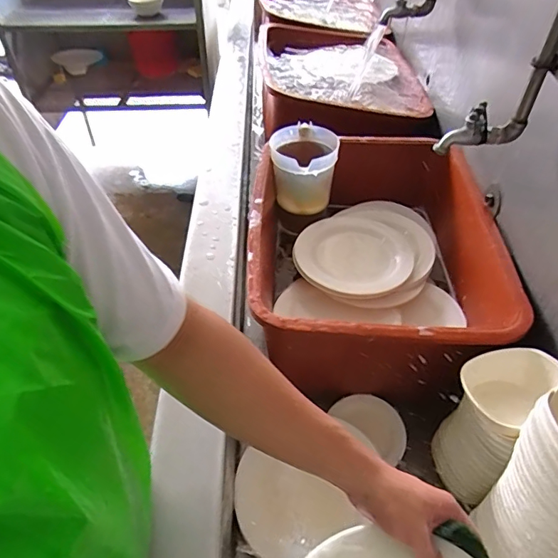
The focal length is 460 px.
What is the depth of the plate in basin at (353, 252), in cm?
95.8
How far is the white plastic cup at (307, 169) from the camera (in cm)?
100.9
